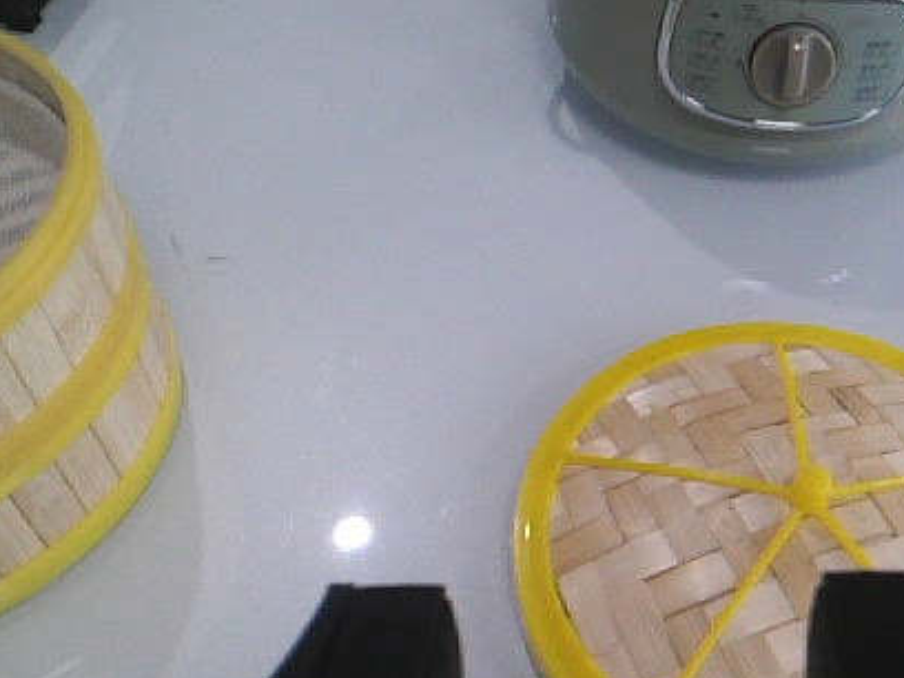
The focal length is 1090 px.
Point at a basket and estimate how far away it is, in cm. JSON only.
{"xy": [43, 353], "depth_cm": 36.1}
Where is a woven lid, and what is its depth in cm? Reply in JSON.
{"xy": [741, 464], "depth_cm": 41.8}
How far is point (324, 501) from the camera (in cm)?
43.6
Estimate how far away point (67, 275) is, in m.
0.363
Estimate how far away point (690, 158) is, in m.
0.585
